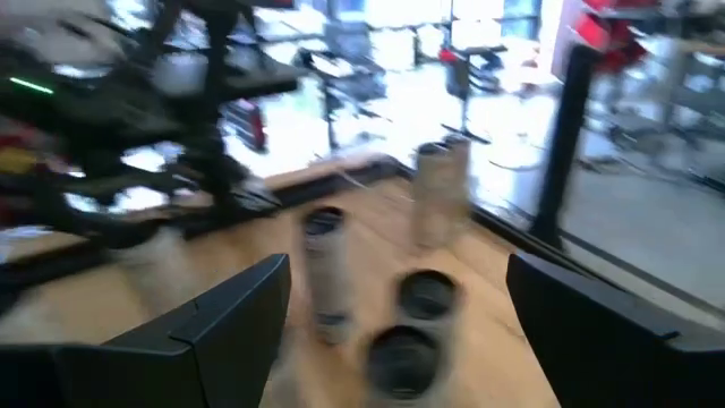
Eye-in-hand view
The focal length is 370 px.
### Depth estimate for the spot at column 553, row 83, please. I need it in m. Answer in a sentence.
Its depth is about 3.87 m.

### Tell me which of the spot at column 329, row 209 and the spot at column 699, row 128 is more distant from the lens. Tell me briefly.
The spot at column 699, row 128, I'd say.

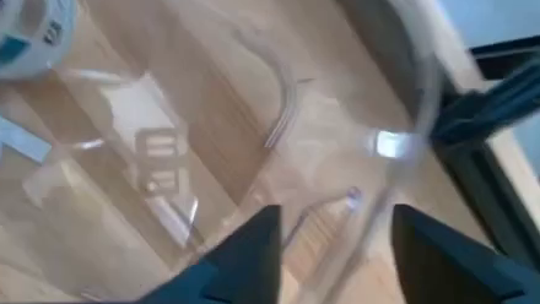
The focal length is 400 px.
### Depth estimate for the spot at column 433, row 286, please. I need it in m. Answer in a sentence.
Its depth is about 0.08 m.

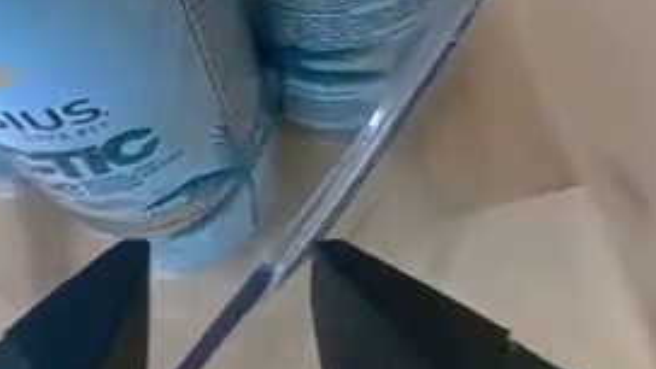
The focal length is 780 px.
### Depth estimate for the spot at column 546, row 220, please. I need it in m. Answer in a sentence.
Its depth is about 0.20 m.

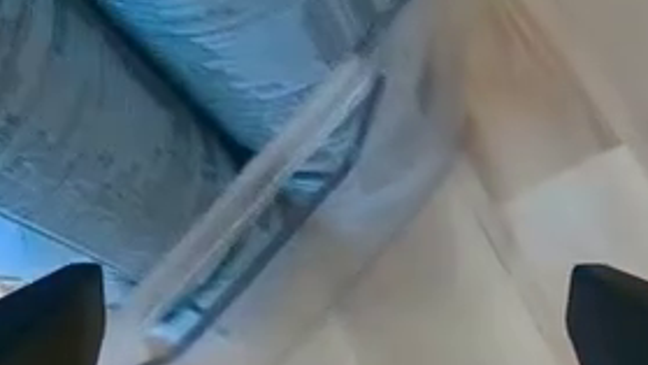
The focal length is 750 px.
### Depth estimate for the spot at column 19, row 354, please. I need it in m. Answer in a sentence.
Its depth is about 0.08 m.

